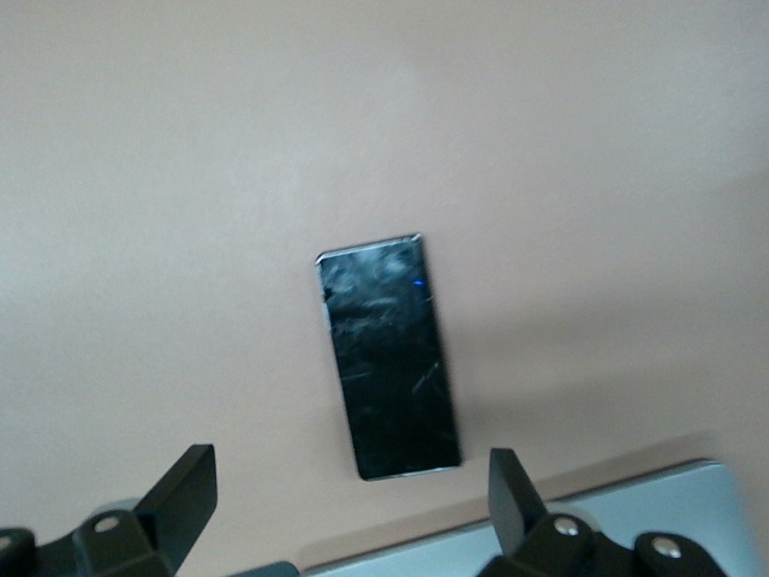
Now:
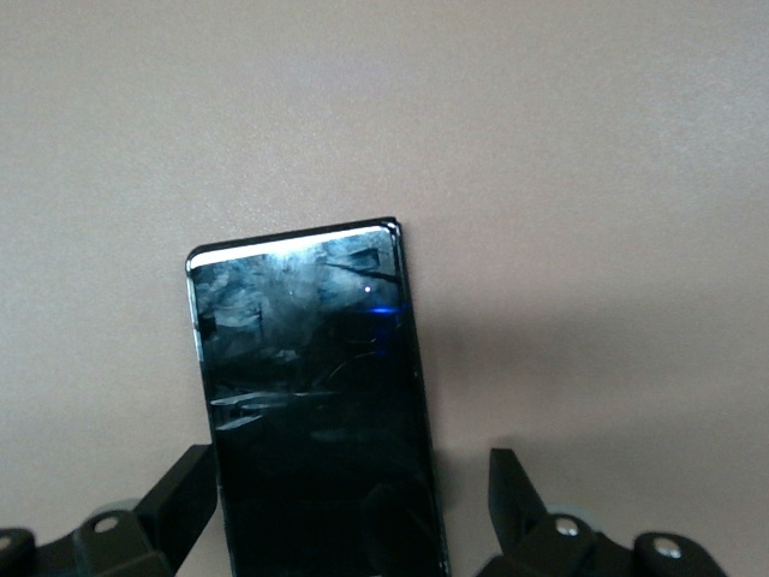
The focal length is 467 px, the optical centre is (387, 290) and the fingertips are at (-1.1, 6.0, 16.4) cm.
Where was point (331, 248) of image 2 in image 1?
[387, 250]
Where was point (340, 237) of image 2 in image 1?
[391, 244]
